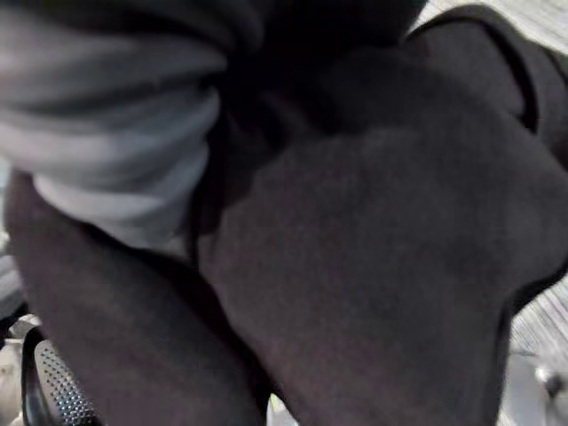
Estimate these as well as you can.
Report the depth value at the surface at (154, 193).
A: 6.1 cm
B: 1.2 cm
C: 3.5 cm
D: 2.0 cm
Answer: A: 6.1 cm
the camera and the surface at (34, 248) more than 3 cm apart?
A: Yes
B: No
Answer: A: Yes
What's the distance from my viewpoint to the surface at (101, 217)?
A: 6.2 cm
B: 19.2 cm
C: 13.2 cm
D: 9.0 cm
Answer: A: 6.2 cm
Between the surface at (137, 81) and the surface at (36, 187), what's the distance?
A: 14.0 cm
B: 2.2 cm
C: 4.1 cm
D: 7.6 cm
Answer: C: 4.1 cm
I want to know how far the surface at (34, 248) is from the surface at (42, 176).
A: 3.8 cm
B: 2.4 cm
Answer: B: 2.4 cm
